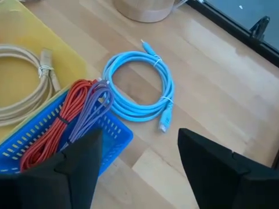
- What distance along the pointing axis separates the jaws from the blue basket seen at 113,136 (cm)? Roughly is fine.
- ~17 centimetres.
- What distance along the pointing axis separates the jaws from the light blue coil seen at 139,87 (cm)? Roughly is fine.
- ~25 centimetres.
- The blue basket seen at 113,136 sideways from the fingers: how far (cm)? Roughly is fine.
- 3 centimetres left.
